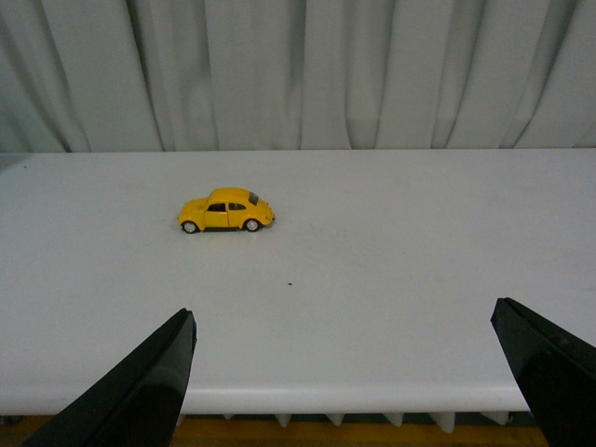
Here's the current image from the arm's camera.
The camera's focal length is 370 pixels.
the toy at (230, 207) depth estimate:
46.0 cm
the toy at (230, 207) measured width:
5.1 cm
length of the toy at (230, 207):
11.4 cm
